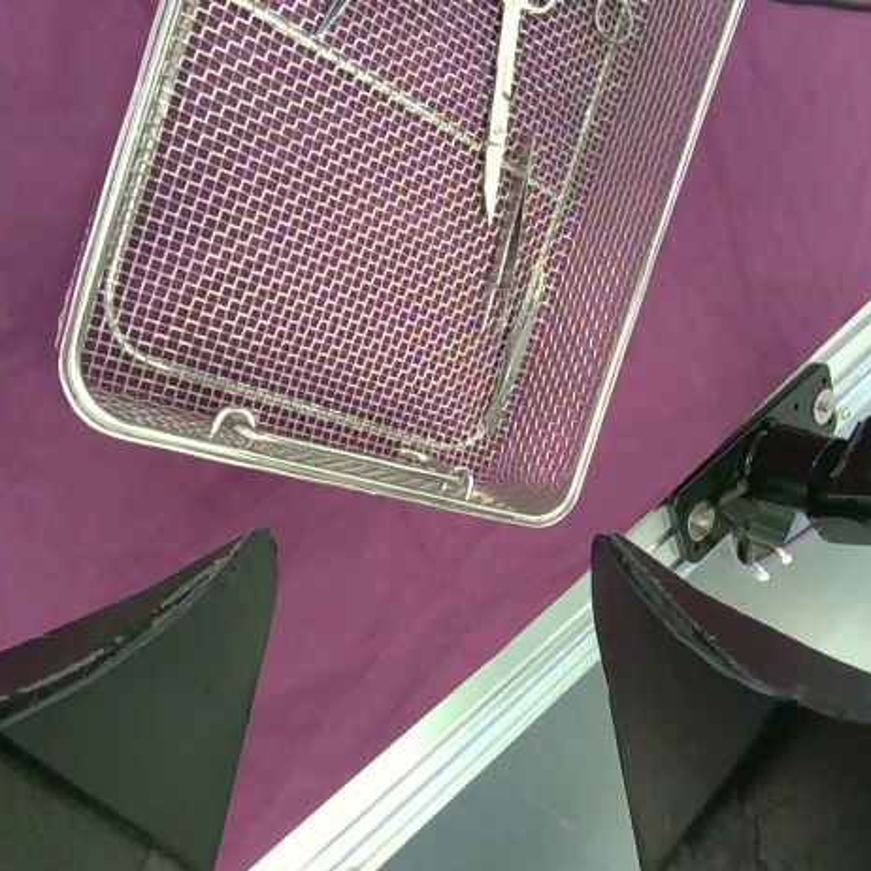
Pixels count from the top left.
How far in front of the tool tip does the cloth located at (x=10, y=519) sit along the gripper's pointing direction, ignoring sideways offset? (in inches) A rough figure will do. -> 3 in.
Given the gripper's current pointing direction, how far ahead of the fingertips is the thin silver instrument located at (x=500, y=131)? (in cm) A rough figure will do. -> 29 cm.
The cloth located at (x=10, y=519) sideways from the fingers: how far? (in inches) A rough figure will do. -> Left 7 in.
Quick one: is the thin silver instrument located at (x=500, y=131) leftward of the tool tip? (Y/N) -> N.
